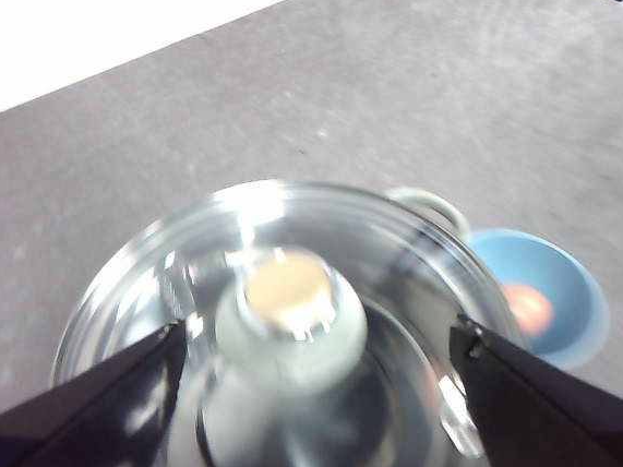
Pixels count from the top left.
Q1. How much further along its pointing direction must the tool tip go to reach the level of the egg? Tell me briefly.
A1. 22.5 cm from the fingertips.

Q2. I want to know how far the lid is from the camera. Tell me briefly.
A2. Looks like 21.4 cm.

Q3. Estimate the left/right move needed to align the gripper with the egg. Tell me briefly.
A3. 16.6 cm right, approximately.

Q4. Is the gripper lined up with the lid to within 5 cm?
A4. Yes

